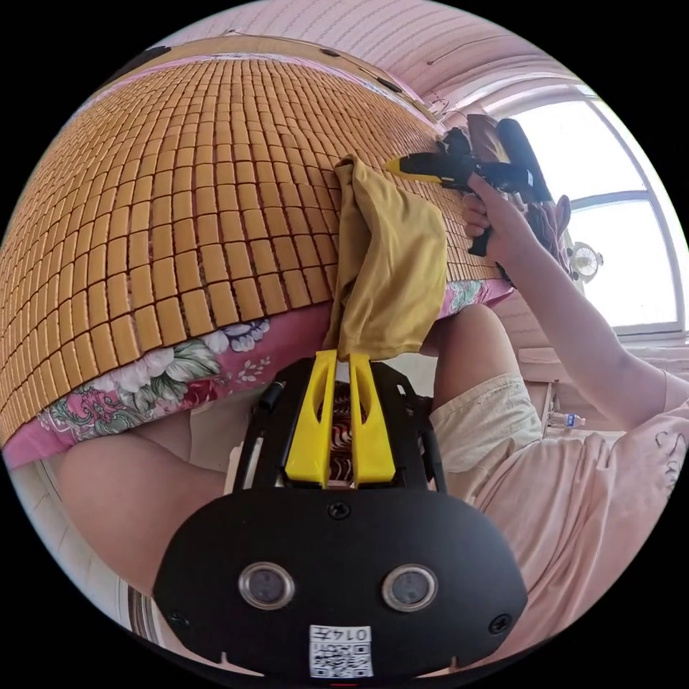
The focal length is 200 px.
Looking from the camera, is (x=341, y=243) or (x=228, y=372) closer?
(x=228, y=372)

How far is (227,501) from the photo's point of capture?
1.74 inches

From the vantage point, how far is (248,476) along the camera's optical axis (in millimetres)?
58

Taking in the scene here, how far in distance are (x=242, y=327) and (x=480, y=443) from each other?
0.317 metres

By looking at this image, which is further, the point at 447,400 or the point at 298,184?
the point at 447,400

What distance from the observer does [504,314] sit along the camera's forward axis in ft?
4.288

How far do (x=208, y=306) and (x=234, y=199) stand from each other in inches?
4.61

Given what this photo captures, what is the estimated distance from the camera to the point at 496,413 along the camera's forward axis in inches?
9.79

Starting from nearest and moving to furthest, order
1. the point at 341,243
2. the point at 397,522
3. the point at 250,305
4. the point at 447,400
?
the point at 397,522, the point at 250,305, the point at 341,243, the point at 447,400

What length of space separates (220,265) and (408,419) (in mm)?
183

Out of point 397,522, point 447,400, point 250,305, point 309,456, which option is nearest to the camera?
point 397,522

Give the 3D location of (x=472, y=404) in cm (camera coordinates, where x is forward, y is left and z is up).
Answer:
(27.5, -19.5, -8.2)

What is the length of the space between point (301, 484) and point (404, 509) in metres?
0.035

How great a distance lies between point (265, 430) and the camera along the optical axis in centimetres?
7.3

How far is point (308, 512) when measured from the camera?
0.147 feet

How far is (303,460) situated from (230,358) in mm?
134

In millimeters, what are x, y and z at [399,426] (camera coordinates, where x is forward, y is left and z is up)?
(77, -21, -30)

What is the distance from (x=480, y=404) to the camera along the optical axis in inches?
10.58

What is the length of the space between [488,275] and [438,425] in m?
0.479

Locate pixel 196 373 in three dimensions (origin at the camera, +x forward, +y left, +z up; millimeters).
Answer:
(145, 130, -19)

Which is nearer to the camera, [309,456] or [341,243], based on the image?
[309,456]

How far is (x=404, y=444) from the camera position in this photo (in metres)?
0.069

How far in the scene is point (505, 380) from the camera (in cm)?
28.2
